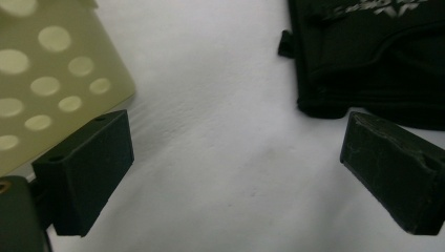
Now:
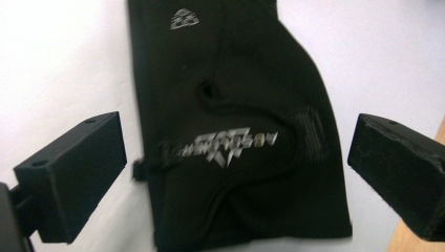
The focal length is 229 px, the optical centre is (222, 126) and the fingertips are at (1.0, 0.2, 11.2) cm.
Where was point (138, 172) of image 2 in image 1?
[285, 45]
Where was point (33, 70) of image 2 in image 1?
out of view
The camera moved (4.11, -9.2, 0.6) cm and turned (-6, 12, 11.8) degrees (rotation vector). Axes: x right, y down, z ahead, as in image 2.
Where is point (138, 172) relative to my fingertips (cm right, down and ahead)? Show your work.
In image 1: (285, 45)
Lens distortion: small
With the camera's turn undone = (285, 45) rotated by (6, -12, -11.8) degrees = (217, 13)
Disparity in y = 13 - 172 = -159 px
Pixels from centre = 13 - 126 = -113 px
Depth = (focal length × move down - pixels from centre × move ahead) / disparity = (229 × (-9.2) - (-113) × 0.6) / (-159) = (-2106.8 - (-67.8)) / (-159) = -2039 / (-159) = 12.8 cm
Right of the camera = (x - centre x) × depth / focal length = (138 - 222) × 12.8 / 229 = -4.7 cm
Down from the camera = (y - centre y) × depth / focal length = (172 - 126) × 12.8 / 229 = 2.6 cm
Offset = (right, down, depth) - fingertips = (-4.7, 2.6, 12.8) - (1.0, 0.2, 11.2) = (-5.7, 2.4, 1.6) cm
Would closing now pinch that exact spot? no
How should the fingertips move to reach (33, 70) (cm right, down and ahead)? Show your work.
In image 1: out of view, so can't triangulate
Depth by eye ≈ 14.5 cm
Right of the camera ≈ -12.2 cm
Down from the camera ≈ -3.6 cm
Offset = (right, down, depth) - fingertips = (-12.2, -3.6, 14.5) - (1.0, 0.2, 11.2) = (-13.2, -3.8, 3.3) cm
Would closing now pinch that exact spot? no
